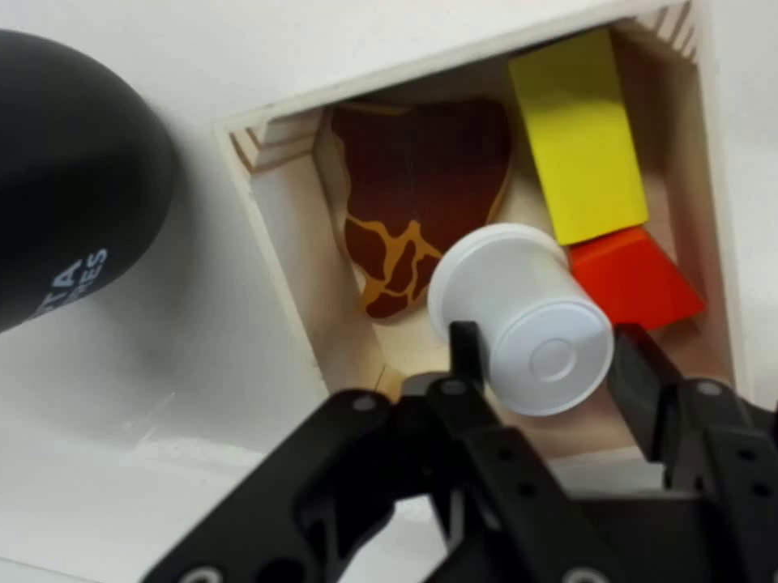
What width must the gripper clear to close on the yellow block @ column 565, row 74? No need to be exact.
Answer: Roughly 3 cm.
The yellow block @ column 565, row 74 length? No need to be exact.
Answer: Roughly 6 cm.
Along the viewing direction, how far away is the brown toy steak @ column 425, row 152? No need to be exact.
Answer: Roughly 20 cm.
